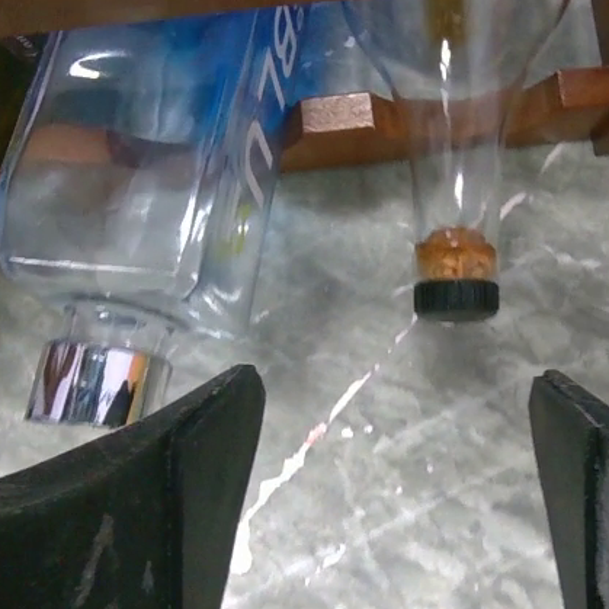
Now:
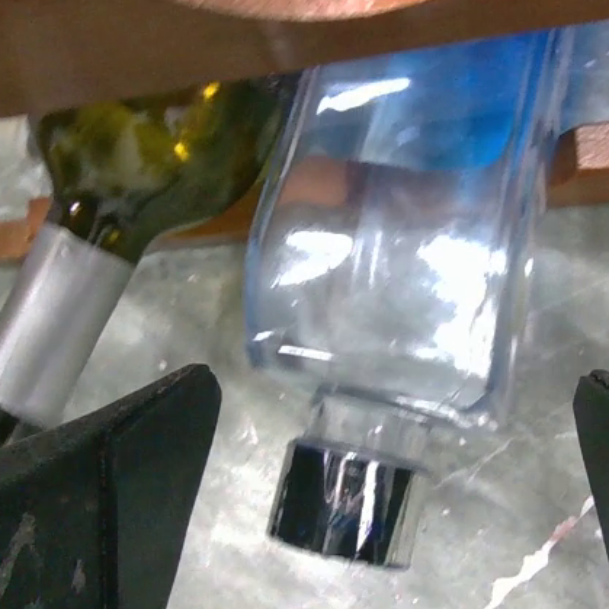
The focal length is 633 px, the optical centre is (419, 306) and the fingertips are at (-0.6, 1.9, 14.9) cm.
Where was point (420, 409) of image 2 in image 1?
[154, 309]
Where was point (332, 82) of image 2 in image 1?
[71, 50]
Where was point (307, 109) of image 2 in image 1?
[52, 73]
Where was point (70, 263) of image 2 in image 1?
out of view
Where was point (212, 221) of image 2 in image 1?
out of view
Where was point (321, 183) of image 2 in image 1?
[64, 135]
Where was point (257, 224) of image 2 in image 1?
[6, 166]
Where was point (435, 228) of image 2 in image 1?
[159, 175]
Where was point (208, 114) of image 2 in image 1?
out of view
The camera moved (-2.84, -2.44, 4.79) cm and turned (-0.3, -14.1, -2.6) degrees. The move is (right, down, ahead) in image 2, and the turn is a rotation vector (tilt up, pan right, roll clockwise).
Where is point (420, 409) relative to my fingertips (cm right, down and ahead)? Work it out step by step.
Same point in image 1: (154, 309)
Lens distortion: small
Without the rotation = (154, 309) rotated by (0.3, 14.1, 2.6) degrees = (323, 298)
Shift in y = 298 - 409 = -111 px
Pixels from centre = 298 - 306 = -8 px
Depth = (focal length * move down - pixels from centre * move ahead) / shift = (633 * (-2.44) - (-8) * 4.79) / (-111) = (-1544.52 - (-38.32)) / (-111) = -1506.2 / (-111) = 13.6 cm
Right of the camera = (x - centre x) * depth / focal length = (420 - 419) * 13.6 / 633 = 0.0 cm
Down from the camera = (y - centre y) * depth / focal length = (409 - 306) * 13.6 / 633 = 2.2 cm
Offset = (right, down, depth) - fingertips = (0.0, 2.2, 13.6) - (-0.6, 1.9, 14.9) = (0.6, 0.3, -1.3) cm
Between the fingers? yes
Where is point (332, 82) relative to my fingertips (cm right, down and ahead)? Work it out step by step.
Same point in image 1: (71, 50)
Lens distortion: small
Without the rotation = (71, 50) rotated by (0.3, 14.1, 2.6) degrees = (263, 59)
Shift in x = 263 - 332 = -69 px
Pixels from centre = 263 - 419 = -156 px
Depth = (focal length * move right - pixels from centre * move ahead) / shift = (633 * (-2.84) - (-156) * 4.79) / (-69) = (-1797.72 - (-747.24)) / (-69) = -1050.48 / (-69) = 15.2 cm
Right of the camera = (x - centre x) * depth / focal length = (332 - 419) * 15.2 / 633 = -2.1 cm
Down from the camera = (y - centre y) * depth / focal length = (82 - 306) * 15.2 / 633 = -5.4 cm
Offset = (right, down, depth) - fingertips = (-2.1, -5.4, 15.2) - (-0.6, 1.9, 14.9) = (-1.5, -7.3, 0.3) cm
Between the fingers? no
